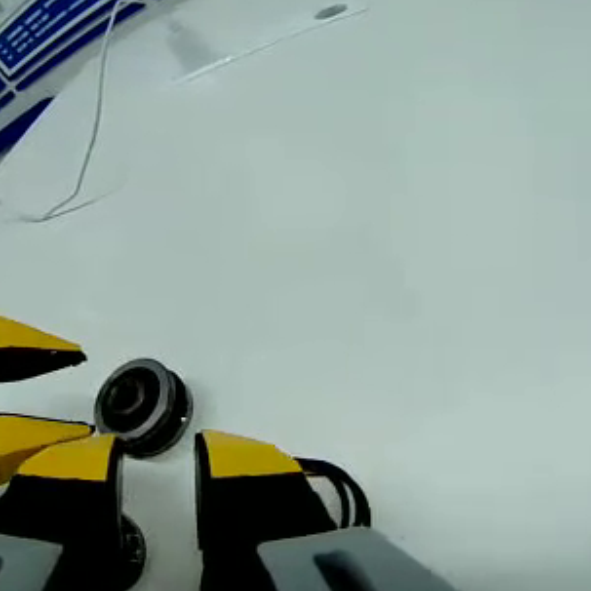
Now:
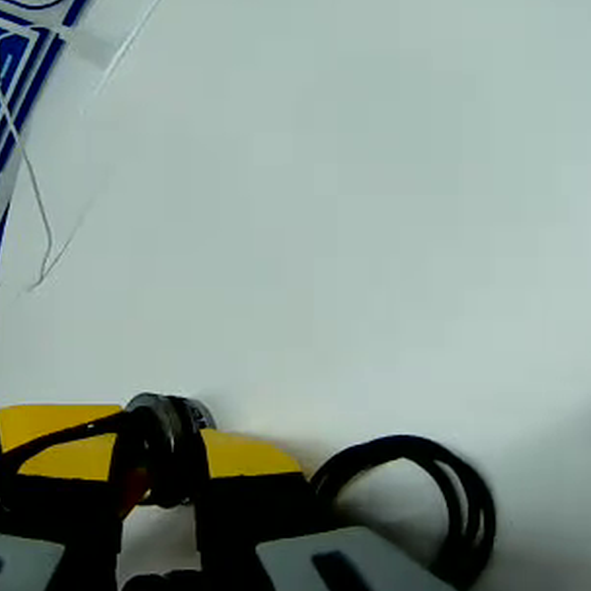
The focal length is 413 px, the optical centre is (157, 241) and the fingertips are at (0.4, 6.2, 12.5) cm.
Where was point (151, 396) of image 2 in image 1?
[159, 367]
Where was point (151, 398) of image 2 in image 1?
[158, 368]
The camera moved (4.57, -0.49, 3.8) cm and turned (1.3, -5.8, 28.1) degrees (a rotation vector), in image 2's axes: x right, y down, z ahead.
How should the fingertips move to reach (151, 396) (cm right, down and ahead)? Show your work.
Match in image 1: (159, 367)
Lens distortion: small
Without the rotation = (159, 367) rotated by (-1.3, 5.8, -28.1) degrees = (262, 352)
Shift in x = 262 - 151 = 111 px
Pixels from centre = 262 - 157 = 105 px
Depth = (focal length × move right - pixels from centre × move ahead) / shift = (413 × 4.57 - 105 × 3.8) / 111 = (1887.41 - 399) / 111 = 1488.41 / 111 = 13.4 cm
Right of the camera ≈ -0.2 cm
Down from the camera ≈ 5.3 cm
Offset = (right, down, depth) - fingertips = (-0.2, 5.3, 13.4) - (0.4, 6.2, 12.5) = (-0.6, -0.9, 0.9) cm
Is that point where the fingertips would close? maybe
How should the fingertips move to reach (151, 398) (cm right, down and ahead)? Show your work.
Match in image 1: (158, 368)
Lens distortion: small
Without the rotation = (158, 368) rotated by (-1.3, 5.8, -28.1) degrees = (262, 354)
Shift in x = 262 - 151 = 111 px
Pixels from centre = 262 - 157 = 105 px
Depth = (focal length × move right - pixels from centre × move ahead) / shift = (413 × 4.57 - 105 × 3.8) / 111 = (1887.41 - 399) / 111 = 1488.41 / 111 = 13.4 cm
Right of the camera ≈ -0.2 cm
Down from the camera ≈ 5.4 cm
Offset = (right, down, depth) - fingertips = (-0.2, 5.4, 13.4) - (0.4, 6.2, 12.5) = (-0.6, -0.8, 0.9) cm
Is that point where the fingertips would close? maybe
